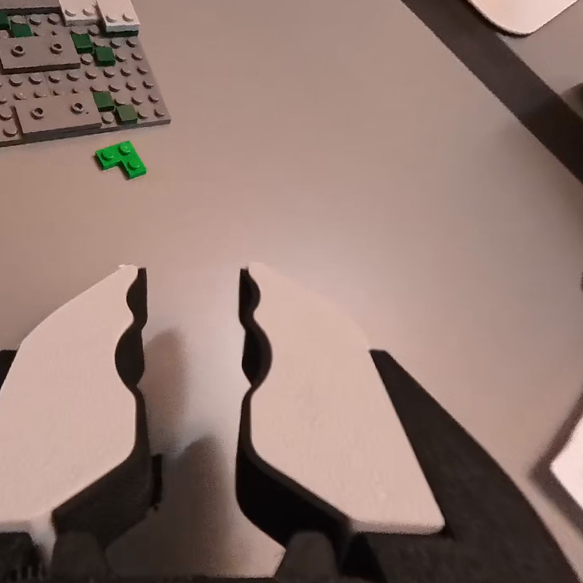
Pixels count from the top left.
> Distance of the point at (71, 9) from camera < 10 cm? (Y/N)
N.
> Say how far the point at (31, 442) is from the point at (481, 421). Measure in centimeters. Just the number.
19.2
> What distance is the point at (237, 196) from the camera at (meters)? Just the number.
0.201
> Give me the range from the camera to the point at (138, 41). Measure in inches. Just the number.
8.0
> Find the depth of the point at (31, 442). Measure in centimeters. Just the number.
6.5
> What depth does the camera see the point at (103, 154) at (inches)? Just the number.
6.9
